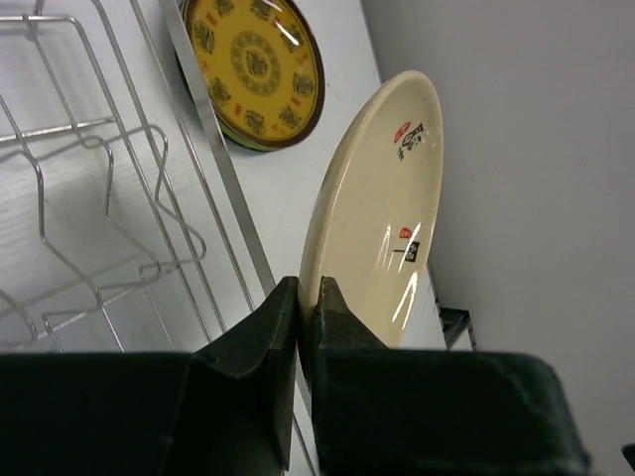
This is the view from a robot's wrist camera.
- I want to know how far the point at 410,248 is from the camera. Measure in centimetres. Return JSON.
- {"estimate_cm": 22.8}
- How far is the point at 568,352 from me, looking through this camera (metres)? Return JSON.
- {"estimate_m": 0.586}
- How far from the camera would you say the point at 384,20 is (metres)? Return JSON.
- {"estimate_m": 0.545}
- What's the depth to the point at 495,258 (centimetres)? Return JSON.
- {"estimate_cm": 59.5}
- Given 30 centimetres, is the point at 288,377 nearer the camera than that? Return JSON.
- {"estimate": true}
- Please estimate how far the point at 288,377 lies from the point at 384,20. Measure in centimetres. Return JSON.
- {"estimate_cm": 57.0}
